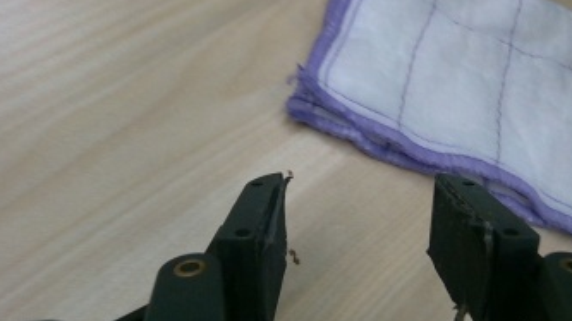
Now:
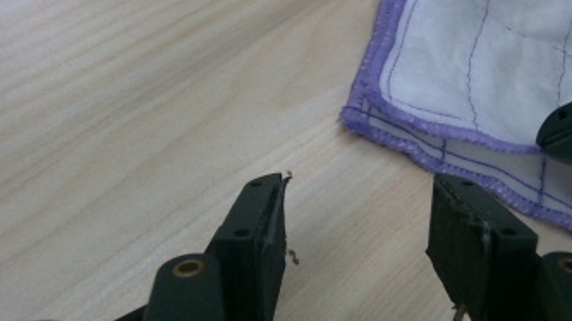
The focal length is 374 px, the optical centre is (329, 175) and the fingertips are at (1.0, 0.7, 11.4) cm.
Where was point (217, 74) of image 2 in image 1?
[165, 67]
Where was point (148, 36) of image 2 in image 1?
[98, 32]
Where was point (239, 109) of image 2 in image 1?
[186, 99]
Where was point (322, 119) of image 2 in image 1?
[267, 108]
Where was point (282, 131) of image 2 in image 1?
[227, 120]
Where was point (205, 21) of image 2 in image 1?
[155, 18]
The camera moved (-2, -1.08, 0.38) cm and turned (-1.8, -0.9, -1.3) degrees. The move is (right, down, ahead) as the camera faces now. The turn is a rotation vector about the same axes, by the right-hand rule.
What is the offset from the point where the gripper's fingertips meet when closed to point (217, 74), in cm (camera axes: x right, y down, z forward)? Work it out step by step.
Match in image 1: (165, 67)
Lens distortion: small
With the camera's turn undone = (165, 67) rotated by (1.8, 0.9, 1.3) degrees = (173, 51)
Parallax in x = 173 - 217 = -44 px
Pixels from centre = 173 - 329 = -156 px
Depth = (focal length × move right - pixels from centre × move ahead) / parallax = (374 × (-2) - (-156) × 0.38) / (-44) = (-748 - (-59.28)) / (-44) = -688.72 / (-44) = 15.7 cm
Right of the camera = (x - centre x) × depth / focal length = (217 - 329) × 15.7 / 374 = -4.7 cm
Down from the camera = (y - centre y) × depth / focal length = (74 - 175) × 15.7 / 374 = -4.2 cm
From the fingertips = (right, down, depth) - fingertips = (-4.7, -4.2, 15.7) - (1.0, 0.7, 11.4) = (-5.7, -4.9, 4.3) cm
If I closed now, would that point be between the fingertips? no
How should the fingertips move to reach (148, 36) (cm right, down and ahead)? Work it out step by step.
Match in image 1: (98, 32)
Lens distortion: small
With the camera's turn undone = (98, 32) rotated by (1.8, 0.9, 1.3) degrees = (107, 15)
Parallax in x = 107 - 148 = -41 px
Pixels from centre = 107 - 329 = -222 px
Depth = (focal length × move right - pixels from centre × move ahead) / parallax = (374 × (-2) - (-222) × 0.38) / (-41) = (-748 - (-84.36)) / (-41) = -663.64 / (-41) = 16.2 cm
Right of the camera = (x - centre x) × depth / focal length = (148 - 329) × 16.2 / 374 = -7.8 cm
Down from the camera = (y - centre y) × depth / focal length = (36 - 175) × 16.2 / 374 = -6.0 cm
From the fingertips = (right, down, depth) - fingertips = (-7.8, -6.0, 16.2) - (1.0, 0.7, 11.4) = (-8.8, -6.7, 4.8) cm
If I closed now, would that point be between the fingertips? no
